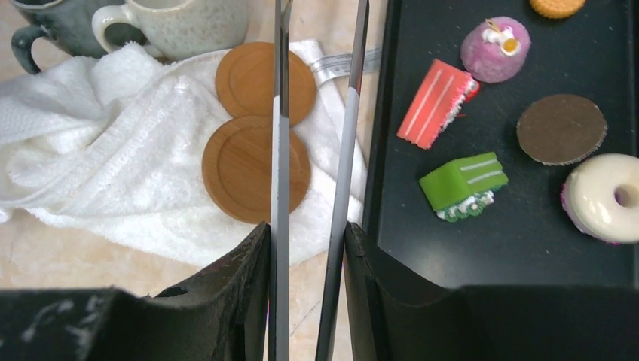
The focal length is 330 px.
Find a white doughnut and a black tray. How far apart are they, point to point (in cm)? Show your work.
White doughnut: at (600, 195), depth ≈ 24.5 cm
Black tray: at (515, 246), depth ≈ 27.3 cm
Offset across the image ≈ 6.5 cm
Depth offset = 27.3 − 24.5 = 2.8 cm
Straight-line distance = √(offset across the image² + depth offset²) = √(6.5² + 2.8²) = 7.1 cm
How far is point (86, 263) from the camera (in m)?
0.31
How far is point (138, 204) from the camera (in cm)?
23.5
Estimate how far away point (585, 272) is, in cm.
26.4
